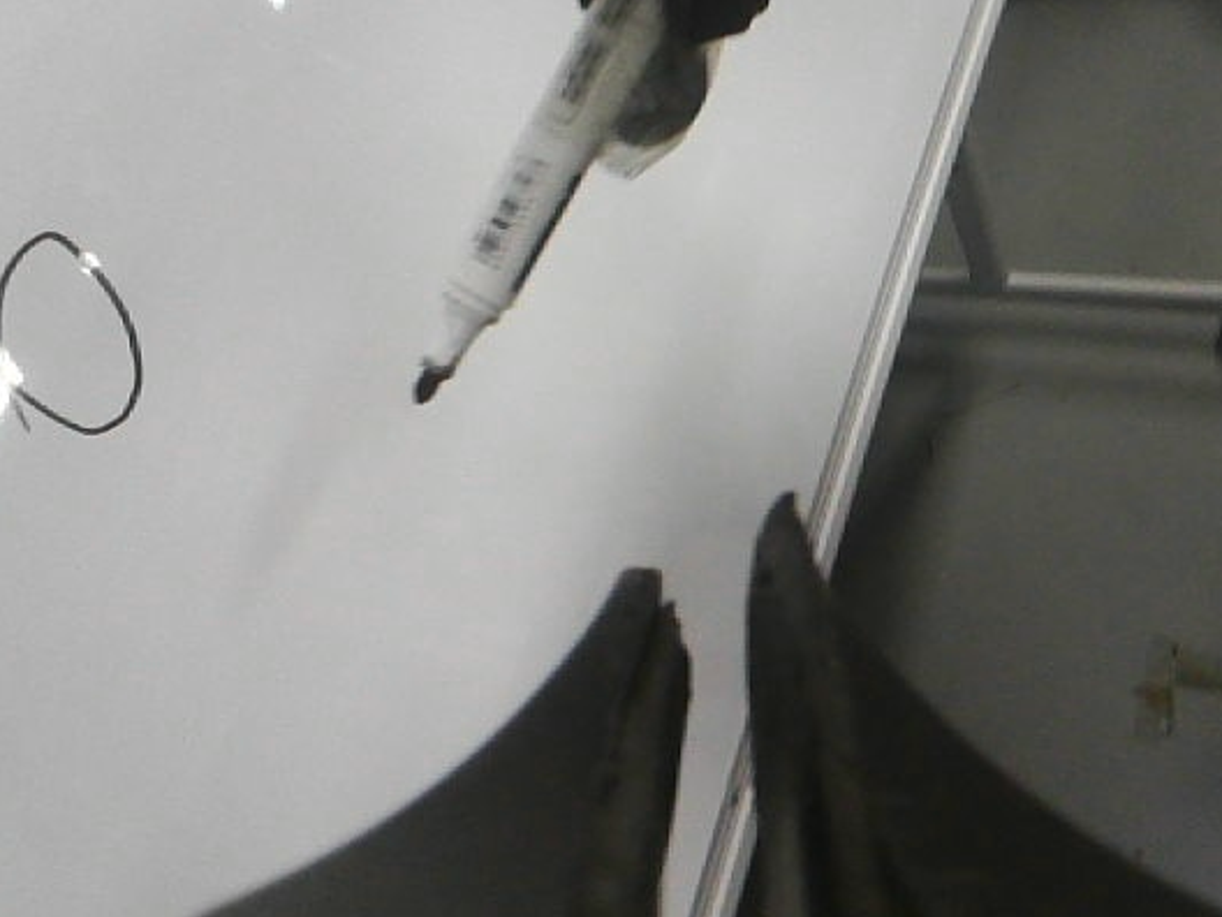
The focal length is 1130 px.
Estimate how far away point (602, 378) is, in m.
0.399
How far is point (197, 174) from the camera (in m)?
0.346
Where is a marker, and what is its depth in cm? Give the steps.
Pixel: (614, 45)
Edge pixels: (512, 156), (573, 188)
Apparent size = sqrt((573 - 512)^2 + (188 - 156)^2) = 69 px
Actual size ≈ 1.3 cm
Distance = focal length * actual size / apparent size = 1130 * 1.3 / 69 = 21.3 cm
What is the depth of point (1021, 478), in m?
1.212
